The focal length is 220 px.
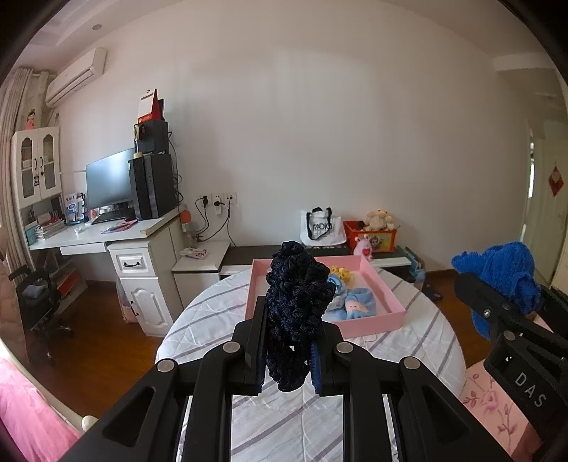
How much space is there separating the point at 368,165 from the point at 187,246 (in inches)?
67.38

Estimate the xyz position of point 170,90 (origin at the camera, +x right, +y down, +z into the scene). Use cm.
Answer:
(-99.4, -137.5, 143.7)

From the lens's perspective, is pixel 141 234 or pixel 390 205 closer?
pixel 141 234

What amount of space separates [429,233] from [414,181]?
559 mm

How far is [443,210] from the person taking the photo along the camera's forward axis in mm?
1797

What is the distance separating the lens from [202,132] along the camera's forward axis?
5.248 feet

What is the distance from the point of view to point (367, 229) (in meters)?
1.782

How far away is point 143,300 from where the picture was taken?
1.550 meters

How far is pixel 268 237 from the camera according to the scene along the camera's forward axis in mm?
1947

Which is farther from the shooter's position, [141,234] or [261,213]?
[261,213]

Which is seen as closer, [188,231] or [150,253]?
[150,253]

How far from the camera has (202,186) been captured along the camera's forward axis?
5.831ft

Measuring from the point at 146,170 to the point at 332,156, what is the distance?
4.779ft

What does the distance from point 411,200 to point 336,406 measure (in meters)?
1.935

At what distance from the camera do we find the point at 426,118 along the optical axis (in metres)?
1.477

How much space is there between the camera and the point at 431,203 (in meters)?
1.780

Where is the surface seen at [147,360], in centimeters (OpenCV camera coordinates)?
(-108.8, 91.7, 139.2)
